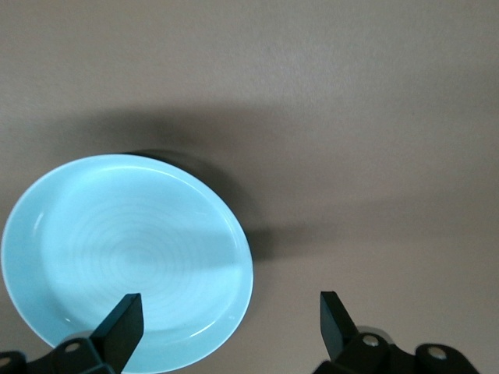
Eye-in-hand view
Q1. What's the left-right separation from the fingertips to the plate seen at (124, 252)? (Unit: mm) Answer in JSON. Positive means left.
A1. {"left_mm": 92}

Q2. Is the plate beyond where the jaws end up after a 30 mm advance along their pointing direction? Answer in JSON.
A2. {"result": true}

